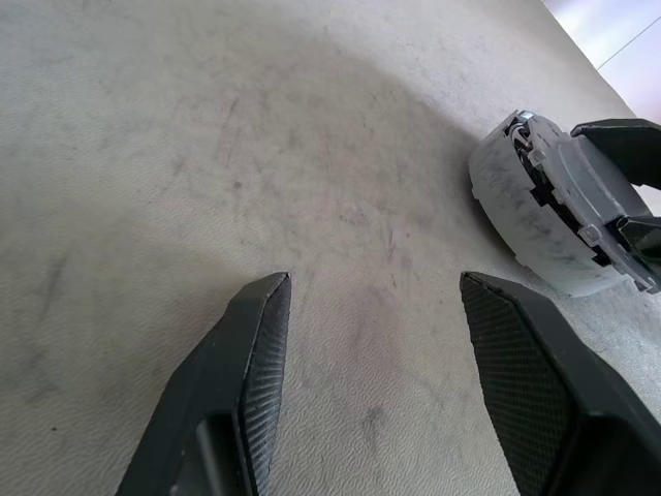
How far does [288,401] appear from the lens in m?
0.069

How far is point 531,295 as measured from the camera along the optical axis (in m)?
0.075

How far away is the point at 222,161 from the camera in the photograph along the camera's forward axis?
10.0 cm

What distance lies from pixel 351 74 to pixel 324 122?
0.035 m

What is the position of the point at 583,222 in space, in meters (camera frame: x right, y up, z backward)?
(0.069, 0.007, -0.109)

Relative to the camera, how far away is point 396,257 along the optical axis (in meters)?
0.110

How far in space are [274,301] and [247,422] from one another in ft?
0.117

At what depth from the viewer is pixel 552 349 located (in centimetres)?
6.1

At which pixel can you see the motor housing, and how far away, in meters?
(500, 197), 0.130 meters

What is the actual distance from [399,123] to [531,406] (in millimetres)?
113

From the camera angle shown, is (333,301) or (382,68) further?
(382,68)

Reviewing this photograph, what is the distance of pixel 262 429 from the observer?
0.229ft

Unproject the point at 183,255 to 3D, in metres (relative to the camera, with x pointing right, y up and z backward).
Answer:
(-0.027, -0.001, -0.077)

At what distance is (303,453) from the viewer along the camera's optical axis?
6.7 centimetres

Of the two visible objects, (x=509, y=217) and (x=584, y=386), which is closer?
(x=584, y=386)

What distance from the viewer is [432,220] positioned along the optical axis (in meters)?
0.129

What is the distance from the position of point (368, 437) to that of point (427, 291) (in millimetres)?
41

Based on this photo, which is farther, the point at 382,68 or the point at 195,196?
the point at 382,68
